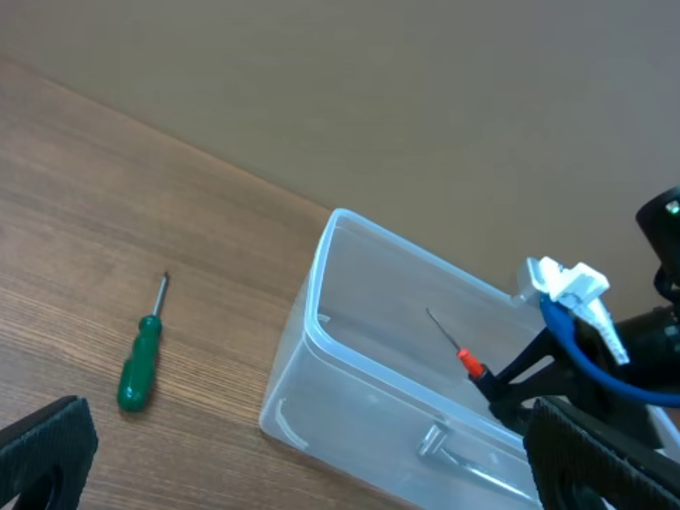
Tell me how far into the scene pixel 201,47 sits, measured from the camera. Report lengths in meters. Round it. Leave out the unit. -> 0.53
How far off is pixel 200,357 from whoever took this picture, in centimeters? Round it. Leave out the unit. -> 31
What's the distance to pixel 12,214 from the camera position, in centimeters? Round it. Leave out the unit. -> 33
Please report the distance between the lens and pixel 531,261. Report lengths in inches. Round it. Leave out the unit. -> 13
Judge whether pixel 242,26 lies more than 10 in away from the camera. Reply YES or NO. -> YES
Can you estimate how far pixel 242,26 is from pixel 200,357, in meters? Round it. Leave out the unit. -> 0.39
